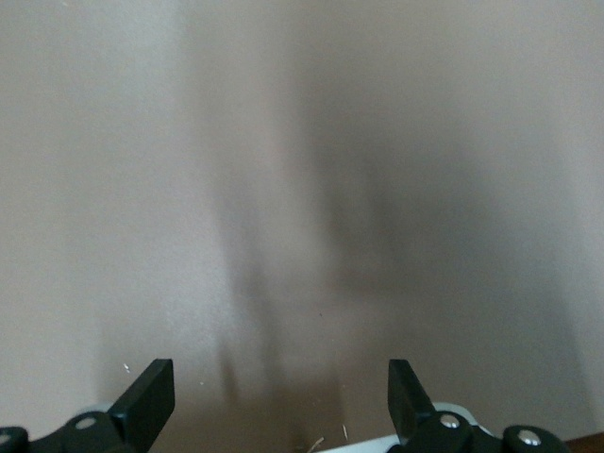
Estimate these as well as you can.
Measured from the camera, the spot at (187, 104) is 276 mm away.
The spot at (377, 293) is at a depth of 274 mm.
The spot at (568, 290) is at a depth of 280 mm.
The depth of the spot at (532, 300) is 278 mm.
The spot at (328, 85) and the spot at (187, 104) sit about 109 mm from each other.
